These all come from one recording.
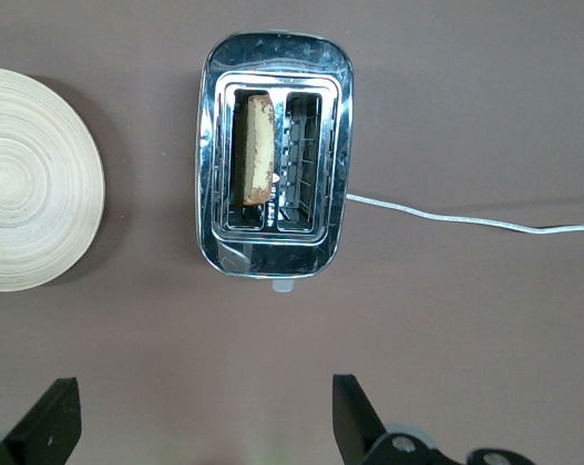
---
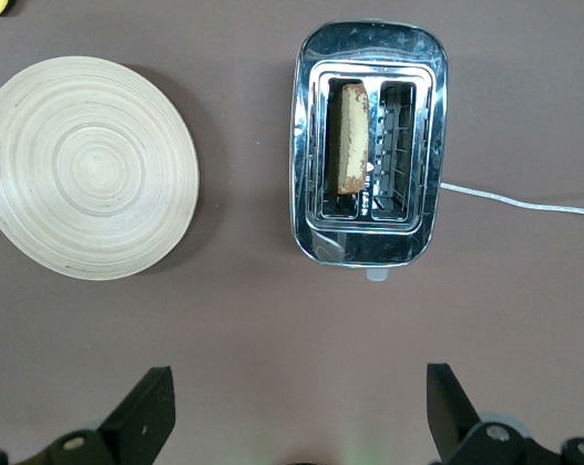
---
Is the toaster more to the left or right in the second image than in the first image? right
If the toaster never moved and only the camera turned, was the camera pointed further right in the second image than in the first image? no
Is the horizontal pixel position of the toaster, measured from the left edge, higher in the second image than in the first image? yes
